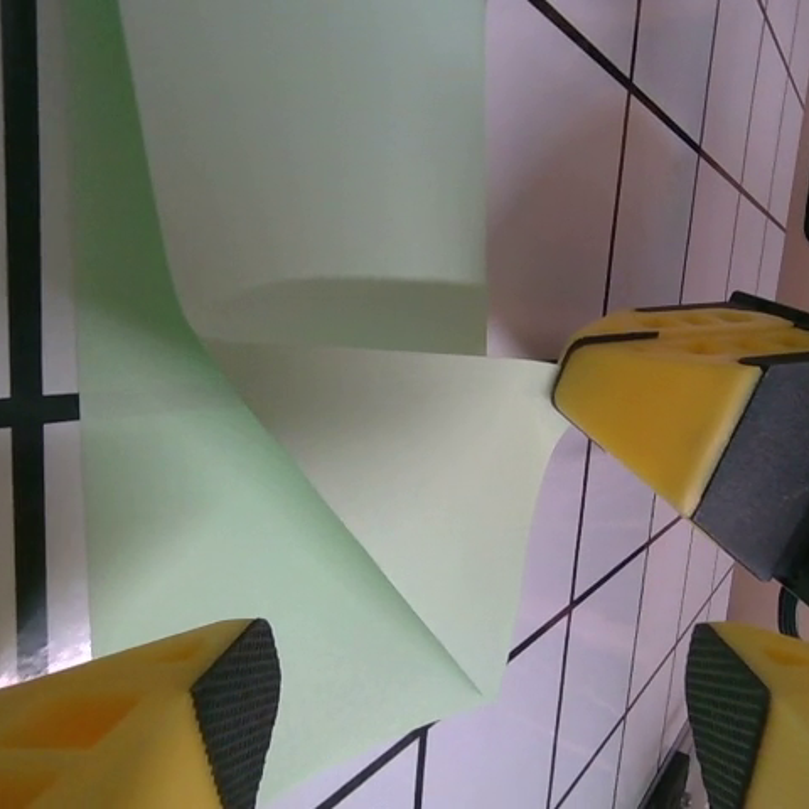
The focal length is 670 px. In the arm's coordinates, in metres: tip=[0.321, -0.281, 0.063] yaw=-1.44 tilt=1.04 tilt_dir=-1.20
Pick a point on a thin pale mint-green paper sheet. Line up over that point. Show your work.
Thin pale mint-green paper sheet: pixel (300, 481)
Going straight down, the gripper lands at: (229, 559)
Offset right in the picture ≈ 0.018 m
Offset up in the picture ≈ 0.009 m
Picture right, in the arm's axes = (cos(yaw), sin(yaw)) = (cos(-1.44), sin(-1.44)) = (0.130, -0.991)
Picture up, in the arm's axes = (-sin(yaw), cos(yaw)) = (0.991, 0.130)
Move = offset right × picture right + offset up × picture up = 0.018 × (0.130, -0.991) + 0.009 × (0.991, 0.130) = (0.011, -0.017) m
Target = tip + move = (0.321, -0.281) + (0.011, -0.017) = (0.332, -0.298) m
Length of the move = √(0.011² + (-0.017)²) = 0.02025 m
Lined up before the move (within 0.02 m)? 0.02025 ≥ 0.02, so no
